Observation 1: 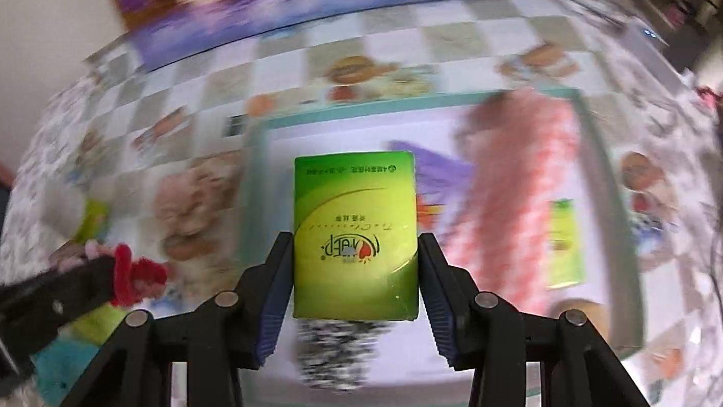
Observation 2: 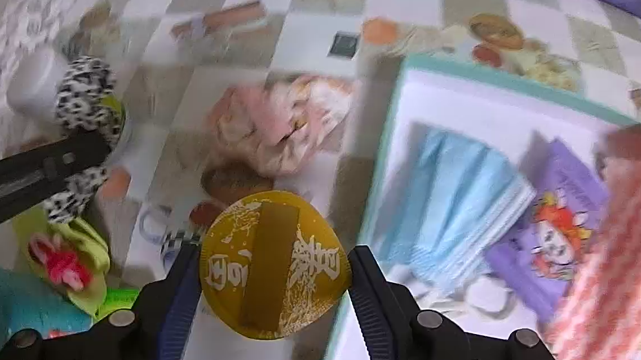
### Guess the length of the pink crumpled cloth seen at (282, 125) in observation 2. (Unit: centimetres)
About 8.7cm.

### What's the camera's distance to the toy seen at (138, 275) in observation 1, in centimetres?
About 10.7cm.

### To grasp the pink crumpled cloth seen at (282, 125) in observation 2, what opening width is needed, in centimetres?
About 6.1cm.

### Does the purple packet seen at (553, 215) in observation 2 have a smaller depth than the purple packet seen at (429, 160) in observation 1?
Yes.

